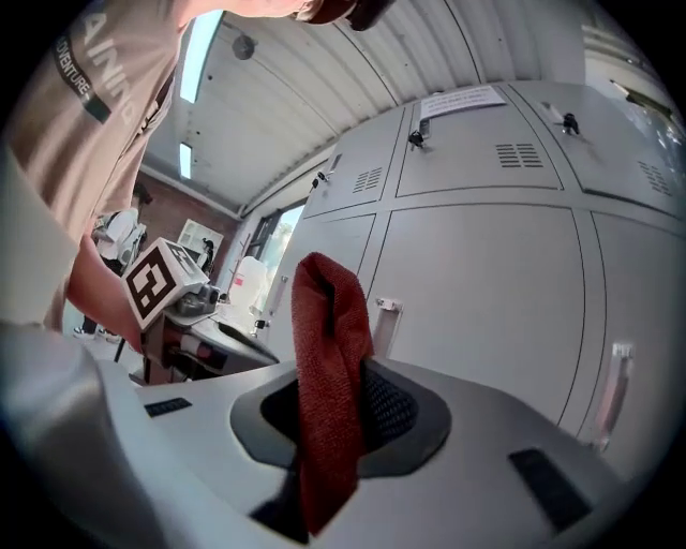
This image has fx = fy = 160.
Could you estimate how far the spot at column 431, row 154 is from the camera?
0.24 m.
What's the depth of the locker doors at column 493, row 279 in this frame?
0.14 m.
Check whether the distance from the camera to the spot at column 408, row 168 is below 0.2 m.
No.
